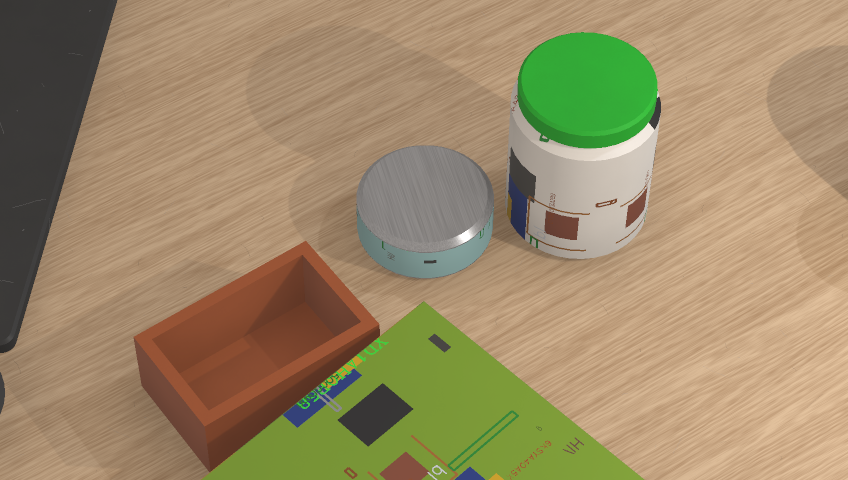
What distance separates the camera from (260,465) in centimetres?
120.2

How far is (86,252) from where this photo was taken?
53.59 inches

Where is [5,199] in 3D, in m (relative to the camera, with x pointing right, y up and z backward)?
(-0.262, 0.025, -1.371)

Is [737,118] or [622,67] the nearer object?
[622,67]

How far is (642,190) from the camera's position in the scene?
52.38 inches

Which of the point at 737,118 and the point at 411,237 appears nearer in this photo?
the point at 411,237

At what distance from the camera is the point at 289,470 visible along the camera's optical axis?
1.200 m

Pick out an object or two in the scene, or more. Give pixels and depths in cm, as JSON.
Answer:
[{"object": "bin", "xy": [251, 351], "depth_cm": 131.2}, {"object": "can", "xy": [425, 211], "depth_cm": 133.8}]

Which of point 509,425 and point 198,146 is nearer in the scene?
point 509,425

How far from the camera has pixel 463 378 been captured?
4.064 feet

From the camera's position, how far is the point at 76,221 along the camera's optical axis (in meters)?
1.376

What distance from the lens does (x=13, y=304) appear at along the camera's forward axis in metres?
1.321

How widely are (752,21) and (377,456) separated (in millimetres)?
461

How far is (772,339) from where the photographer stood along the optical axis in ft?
4.344

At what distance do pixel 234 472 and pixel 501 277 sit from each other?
239 mm

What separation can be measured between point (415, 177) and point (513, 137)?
0.077 meters

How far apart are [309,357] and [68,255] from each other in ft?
0.647

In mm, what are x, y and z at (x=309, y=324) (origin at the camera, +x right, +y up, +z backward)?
(-69, -51, -1325)
